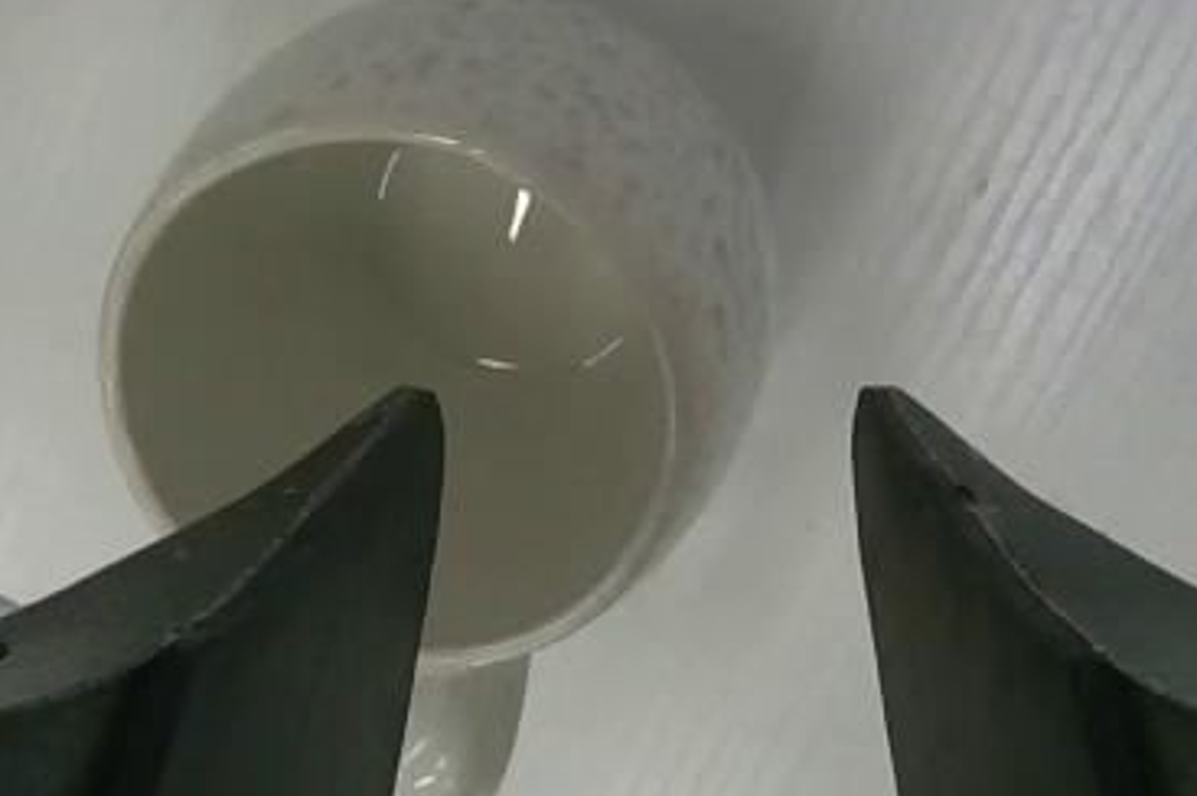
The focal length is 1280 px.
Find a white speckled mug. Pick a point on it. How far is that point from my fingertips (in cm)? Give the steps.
Where the fingertips would meet: pixel (643, 409), depth: about 14.9 cm
White speckled mug: pixel (549, 298), depth: about 24.0 cm
Ahead = object depth - fingertip depth = 24.0 - 14.9 = 9.1 cm
Right of the fingertips: about -2.0 cm
Down from the fingertips: about -0.8 cm
Straight-line distance = sqrt(ahead^2 + right^2 + down^2) = sqrt(9.1^2 + (-2.0)^2 + (-0.8)^2) = 9.4 cm
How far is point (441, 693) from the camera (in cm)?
18.8
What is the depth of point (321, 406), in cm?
20.2
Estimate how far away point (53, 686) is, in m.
0.066
